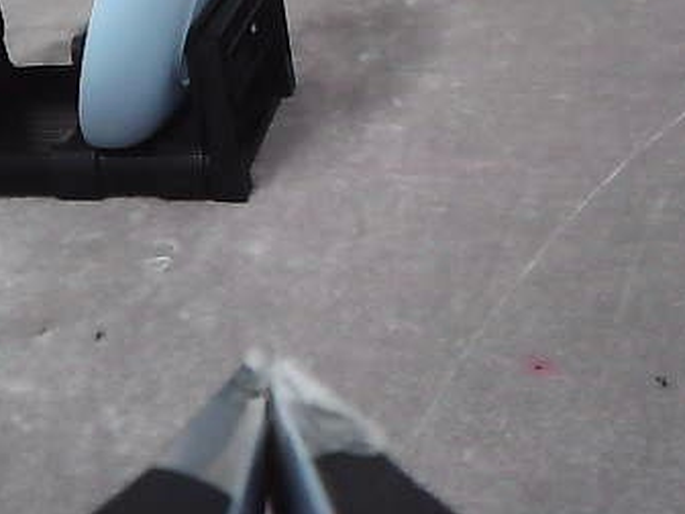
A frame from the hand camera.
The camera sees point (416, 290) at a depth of 14 inches.
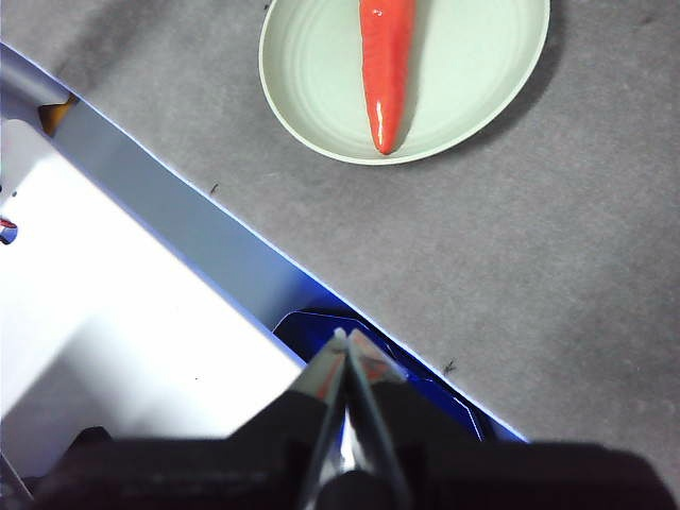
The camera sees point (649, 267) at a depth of 11 inches.
